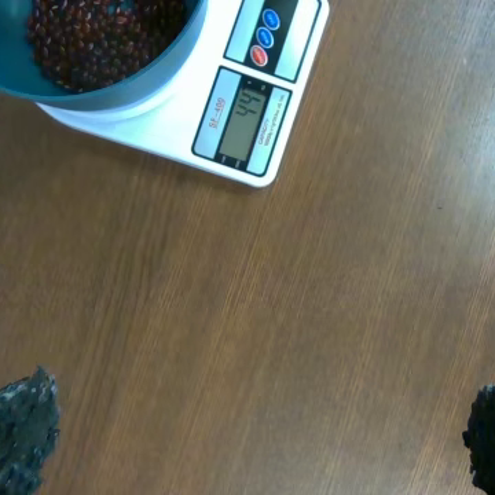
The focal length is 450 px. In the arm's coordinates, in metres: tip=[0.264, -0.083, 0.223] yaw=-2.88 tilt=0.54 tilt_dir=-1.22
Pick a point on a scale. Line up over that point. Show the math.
Scale: at (212, 121)
Spot straight below the gripper: (285, 319)
Offset right in the picture ≈ -0.054 m
Offset up in the picture ≈ 0.142 m
Picture right, in the arm's axes = (cos(yaw), sin(yaw)) = (cos(-2.88), sin(-2.88)) = (-0.966, -0.259)
Picture up, in the arm's axes = (-sin(yaw), cos(yaw)) = (0.259, -0.966)
Move = offset right * picture right + offset up * picture up = -0.054 * (-0.966, -0.259) + 0.142 * (0.259, -0.966) = (0.089, -0.123) m
Goal = tip + move = (0.264, -0.083) + (0.089, -0.123) = (0.353, -0.206) m
Length of the move = sqrt(0.089^2 + (-0.123)^2) = 0.152 m
Lined up before the move (within 0.02 m)? 0.152 >= 0.02, so no
